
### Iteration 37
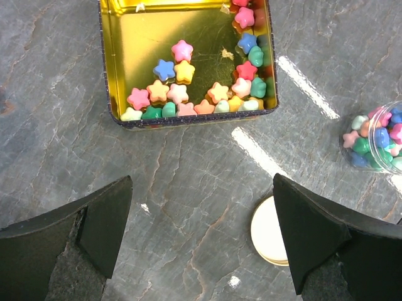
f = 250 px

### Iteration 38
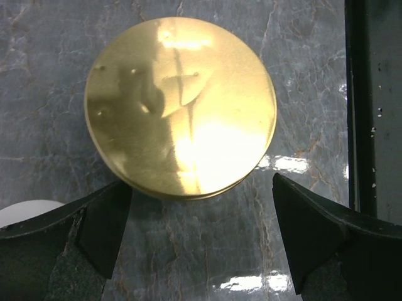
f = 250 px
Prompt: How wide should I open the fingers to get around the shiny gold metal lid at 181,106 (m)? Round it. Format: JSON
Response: {"estimate_m": 0.08}

